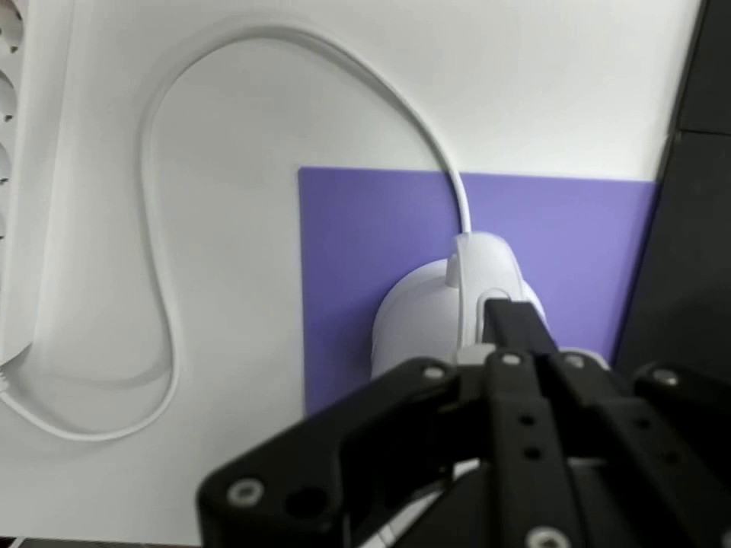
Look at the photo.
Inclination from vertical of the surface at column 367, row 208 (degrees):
90
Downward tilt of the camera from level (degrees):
68
